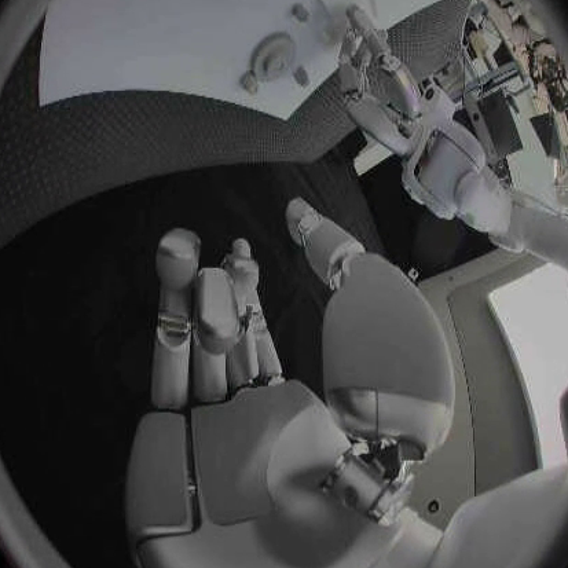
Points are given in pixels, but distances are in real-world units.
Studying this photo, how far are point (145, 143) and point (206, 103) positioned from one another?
9.2 centimetres

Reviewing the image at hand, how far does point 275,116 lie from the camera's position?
11.96 inches

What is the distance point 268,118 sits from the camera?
303mm

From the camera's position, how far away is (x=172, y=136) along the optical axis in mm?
197

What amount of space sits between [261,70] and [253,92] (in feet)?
0.086

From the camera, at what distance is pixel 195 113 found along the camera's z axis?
7.45 inches

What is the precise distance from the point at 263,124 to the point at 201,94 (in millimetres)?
172

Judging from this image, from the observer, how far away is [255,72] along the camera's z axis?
169 mm

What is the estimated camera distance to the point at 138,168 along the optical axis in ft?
0.640

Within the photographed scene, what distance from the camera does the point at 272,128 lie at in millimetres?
344

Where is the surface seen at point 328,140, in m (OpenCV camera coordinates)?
(0.162, -0.420, 0.589)

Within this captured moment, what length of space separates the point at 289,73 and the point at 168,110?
0.590 ft

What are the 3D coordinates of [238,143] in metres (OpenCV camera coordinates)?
(-0.091, -0.225, 0.323)

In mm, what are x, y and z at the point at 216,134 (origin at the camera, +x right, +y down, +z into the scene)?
(-113, -199, 256)

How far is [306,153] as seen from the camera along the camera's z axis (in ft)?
1.965

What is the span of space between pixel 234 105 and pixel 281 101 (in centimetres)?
9.5

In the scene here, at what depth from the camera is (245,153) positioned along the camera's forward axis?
1.227ft
